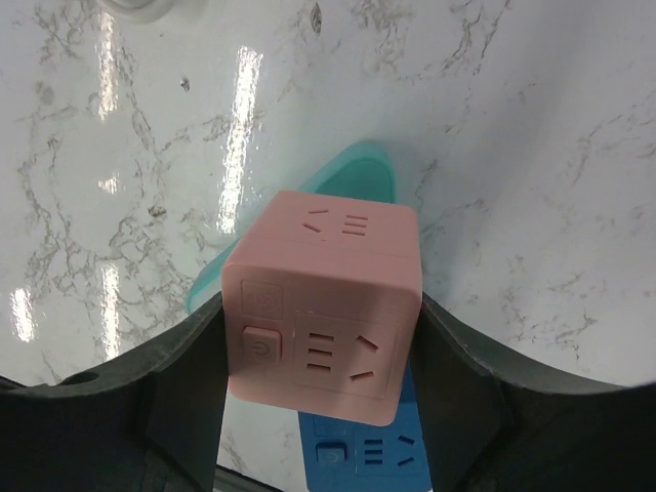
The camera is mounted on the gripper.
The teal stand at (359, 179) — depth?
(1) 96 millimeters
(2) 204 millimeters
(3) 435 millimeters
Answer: (2)
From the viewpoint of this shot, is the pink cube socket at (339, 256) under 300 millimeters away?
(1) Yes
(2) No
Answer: (1)
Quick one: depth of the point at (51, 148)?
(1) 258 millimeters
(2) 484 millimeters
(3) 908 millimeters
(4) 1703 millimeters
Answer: (1)
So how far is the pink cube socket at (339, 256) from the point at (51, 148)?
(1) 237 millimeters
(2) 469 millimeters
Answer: (1)
